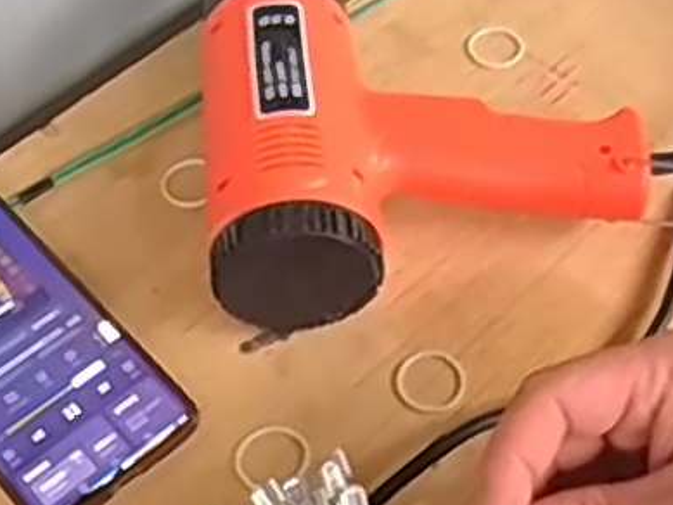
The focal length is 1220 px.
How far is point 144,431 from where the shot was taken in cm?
49.6

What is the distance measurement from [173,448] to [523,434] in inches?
7.04

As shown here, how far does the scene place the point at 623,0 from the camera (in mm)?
646

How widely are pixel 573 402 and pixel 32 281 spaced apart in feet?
0.888

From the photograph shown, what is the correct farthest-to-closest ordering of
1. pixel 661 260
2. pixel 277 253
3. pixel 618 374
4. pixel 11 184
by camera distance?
pixel 11 184
pixel 661 260
pixel 277 253
pixel 618 374

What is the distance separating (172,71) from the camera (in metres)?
0.635

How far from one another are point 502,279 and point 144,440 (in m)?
0.169

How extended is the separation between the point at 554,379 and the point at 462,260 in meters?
0.180

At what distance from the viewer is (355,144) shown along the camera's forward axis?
0.512 meters

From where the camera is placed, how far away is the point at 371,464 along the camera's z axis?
19.18 inches

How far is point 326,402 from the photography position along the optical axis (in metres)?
0.505

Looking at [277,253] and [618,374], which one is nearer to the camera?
[618,374]

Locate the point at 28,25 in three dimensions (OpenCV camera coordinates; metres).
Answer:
(-0.167, -0.123, 0.662)

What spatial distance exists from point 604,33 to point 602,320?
0.603 feet

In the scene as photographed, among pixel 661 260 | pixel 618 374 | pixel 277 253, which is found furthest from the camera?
pixel 661 260

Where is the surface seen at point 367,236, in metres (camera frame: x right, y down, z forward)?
(0.013, -0.007, 0.490)

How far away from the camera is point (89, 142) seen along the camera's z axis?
60.5cm

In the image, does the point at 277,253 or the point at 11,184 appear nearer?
the point at 277,253

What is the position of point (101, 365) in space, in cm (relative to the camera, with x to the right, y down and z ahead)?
(-9.8, 4.7, 51.3)

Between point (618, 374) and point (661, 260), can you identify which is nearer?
point (618, 374)

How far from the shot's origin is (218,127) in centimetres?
52.7

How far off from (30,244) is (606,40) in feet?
1.005

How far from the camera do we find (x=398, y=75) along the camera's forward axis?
2.026 ft
